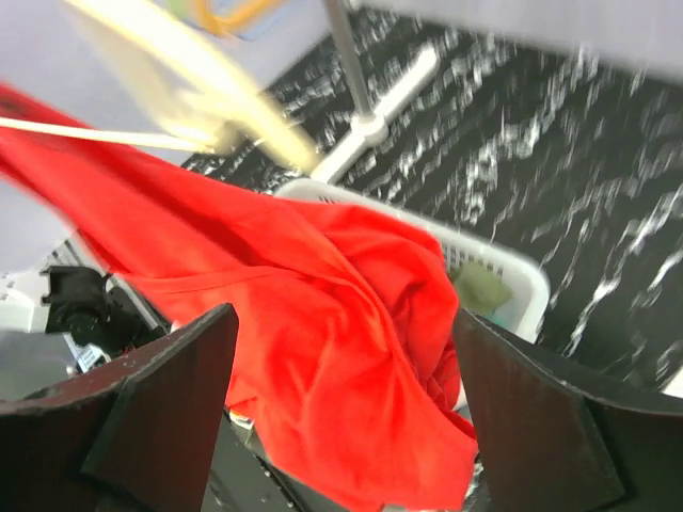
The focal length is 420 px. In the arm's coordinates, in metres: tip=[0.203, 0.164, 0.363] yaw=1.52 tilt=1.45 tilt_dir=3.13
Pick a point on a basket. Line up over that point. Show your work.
Basket: at (520, 272)
Where the gripper would land: (409, 411)
Offset right in the picture ≈ 0.102 m
Offset up in the picture ≈ 0.142 m
Picture right, in the arm's axes = (cos(yaw), sin(yaw)) = (cos(1.52), sin(1.52)) = (0.051, 0.999)
Picture up, in the arm's axes = (-sin(yaw), cos(yaw)) = (-0.999, 0.051)
Move = offset right × picture right + offset up × picture up = 0.102 × (0.051, 0.999) + 0.142 × (-0.999, 0.051) = (-0.137, 0.109) m
Target = tip + move = (0.203, 0.164) + (-0.137, 0.109) = (0.066, 0.273) m
Length of the move = √((-0.137)² + 0.109²) = 0.175 m
Lined up to begin with (within 0.02 m)? 0.175 ≥ 0.02, so no
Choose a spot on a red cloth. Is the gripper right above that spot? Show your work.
Red cloth: at (345, 379)
Where the gripper would land: (409, 411)
Offset right in the picture ≈ -0.038 m
Offset up in the picture ≈ 0.020 m
Picture right, in the arm's axes = (cos(yaw), sin(yaw)) = (cos(1.52), sin(1.52)) = (0.051, 0.999)
Picture up, in the arm's axes = (-sin(yaw), cos(yaw)) = (-0.999, 0.051)
Move = offset right × picture right + offset up × picture up = -0.038 × (0.051, 0.999) + 0.020 × (-0.999, 0.051) = (-0.022, -0.037) m
Target = tip + move = (0.203, 0.164) + (-0.022, -0.037) = (0.181, 0.127) m
Length of the move = √((-0.022)² + (-0.037)²) = 0.043 m
Lined up (within 0.02 m)? 0.043 ≥ 0.02, so no
